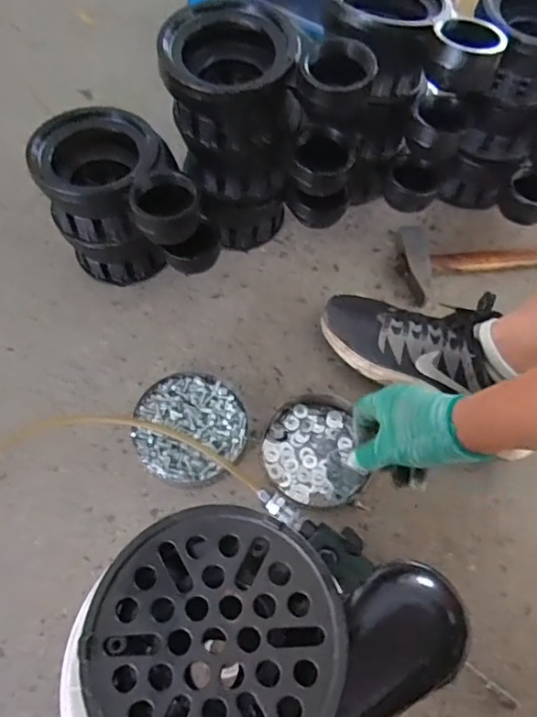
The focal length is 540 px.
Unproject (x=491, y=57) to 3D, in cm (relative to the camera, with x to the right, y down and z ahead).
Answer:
(22.6, -30.5, 54.3)

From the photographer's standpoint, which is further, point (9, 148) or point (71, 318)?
point (9, 148)

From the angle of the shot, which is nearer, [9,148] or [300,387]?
[300,387]

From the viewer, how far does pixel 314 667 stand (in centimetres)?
27.1

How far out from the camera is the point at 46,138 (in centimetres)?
59.1

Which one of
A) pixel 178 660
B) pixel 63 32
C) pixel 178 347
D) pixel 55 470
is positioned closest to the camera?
pixel 178 660

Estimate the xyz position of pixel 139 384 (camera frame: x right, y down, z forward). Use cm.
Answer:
(-16.2, 3.3, 67.3)

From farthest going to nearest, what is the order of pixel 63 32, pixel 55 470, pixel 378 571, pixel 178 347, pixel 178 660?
pixel 63 32
pixel 178 347
pixel 55 470
pixel 378 571
pixel 178 660

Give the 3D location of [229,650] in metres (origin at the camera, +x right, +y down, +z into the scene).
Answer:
(-0.020, 0.150, 0.276)

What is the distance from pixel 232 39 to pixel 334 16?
0.376 feet

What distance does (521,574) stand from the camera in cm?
58.7

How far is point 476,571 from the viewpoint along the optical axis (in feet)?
1.921

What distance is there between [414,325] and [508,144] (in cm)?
30.5

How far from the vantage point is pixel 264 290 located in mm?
734

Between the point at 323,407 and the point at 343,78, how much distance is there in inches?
14.53

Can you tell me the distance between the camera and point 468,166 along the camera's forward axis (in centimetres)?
74.8

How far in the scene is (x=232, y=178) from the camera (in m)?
0.643

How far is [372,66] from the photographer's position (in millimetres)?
547

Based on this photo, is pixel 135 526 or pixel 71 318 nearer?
pixel 135 526

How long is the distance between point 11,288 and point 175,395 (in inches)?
11.18

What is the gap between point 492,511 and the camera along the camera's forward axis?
622 mm

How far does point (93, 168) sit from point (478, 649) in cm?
69.5

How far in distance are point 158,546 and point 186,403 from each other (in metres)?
0.345
